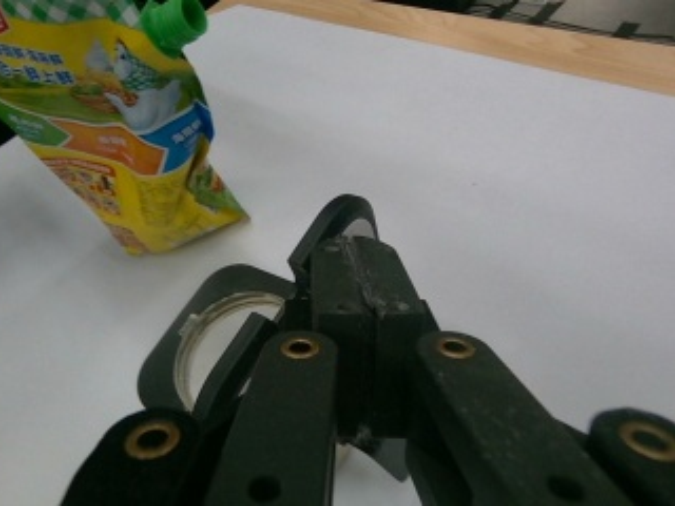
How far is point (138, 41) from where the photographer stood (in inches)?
7.18

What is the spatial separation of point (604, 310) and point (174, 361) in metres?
0.242

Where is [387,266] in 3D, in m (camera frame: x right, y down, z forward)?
(0.012, 0.003, 0.110)

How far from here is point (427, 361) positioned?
7.2 centimetres

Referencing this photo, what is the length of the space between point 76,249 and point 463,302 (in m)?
0.298

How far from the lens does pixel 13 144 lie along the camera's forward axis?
0.474 metres

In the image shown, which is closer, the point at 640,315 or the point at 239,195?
the point at 640,315

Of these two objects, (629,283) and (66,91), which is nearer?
(66,91)

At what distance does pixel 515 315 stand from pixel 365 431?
188mm

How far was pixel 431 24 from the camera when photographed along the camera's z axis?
0.468 meters

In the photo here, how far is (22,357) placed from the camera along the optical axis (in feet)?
1.009

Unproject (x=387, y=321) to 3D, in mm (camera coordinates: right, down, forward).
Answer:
(9, 12, 83)

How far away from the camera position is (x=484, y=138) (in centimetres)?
33.3

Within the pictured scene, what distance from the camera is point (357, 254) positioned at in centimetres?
12.4

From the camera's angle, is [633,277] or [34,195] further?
[34,195]

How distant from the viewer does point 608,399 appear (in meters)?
0.218

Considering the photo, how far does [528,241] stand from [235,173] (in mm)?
225

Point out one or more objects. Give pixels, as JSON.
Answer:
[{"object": "green cap", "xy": [174, 20]}]
